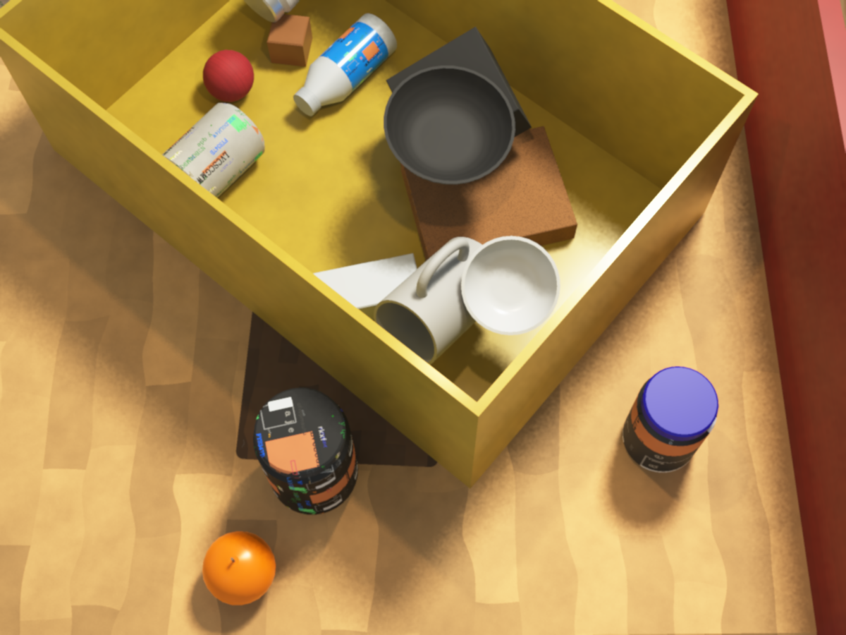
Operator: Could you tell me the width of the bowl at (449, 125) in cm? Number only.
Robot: 12.8
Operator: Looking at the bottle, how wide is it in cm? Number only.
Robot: 5.2
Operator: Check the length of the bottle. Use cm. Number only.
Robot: 13.4
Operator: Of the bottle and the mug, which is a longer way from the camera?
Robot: bottle
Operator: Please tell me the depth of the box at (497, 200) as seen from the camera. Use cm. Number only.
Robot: 119.0
